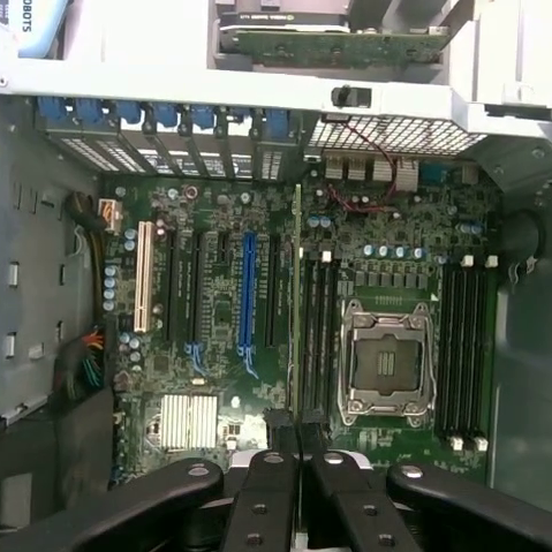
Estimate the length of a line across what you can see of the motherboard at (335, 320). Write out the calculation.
Actual size ≈ 31.0 cm
Opposite edges: (109, 321), (491, 320)
Apparent size = √((491 − 109)² + (321 − 320)²) = 382 px
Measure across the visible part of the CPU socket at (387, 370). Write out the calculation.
Actual size ≈ 8.3 cm
Opposite edges: (387, 314), (387, 415)
Apparent size = 415 − 314 = 101 px
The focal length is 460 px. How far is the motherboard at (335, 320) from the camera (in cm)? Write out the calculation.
Depth = focal length × actual size ÷ apparent size = 460 × 31.0 ÷ 382 = 37.3 cm
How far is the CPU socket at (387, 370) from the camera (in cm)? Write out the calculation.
Depth = focal length × actual size ÷ apparent size = 460 × 8.3 ÷ 101 = 37.8 cm
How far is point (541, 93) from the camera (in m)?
0.240
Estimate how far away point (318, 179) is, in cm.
36.7
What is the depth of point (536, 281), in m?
0.328
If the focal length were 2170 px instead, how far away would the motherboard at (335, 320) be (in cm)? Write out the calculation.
Depth = focal length × actual size ÷ apparent size = 2170 × 31.0 ÷ 382 = 176.1 cm
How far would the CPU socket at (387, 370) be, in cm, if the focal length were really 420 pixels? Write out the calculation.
Depth = focal length × actual size ÷ apparent size = 420 × 8.3 ÷ 101 = 34.5 cm
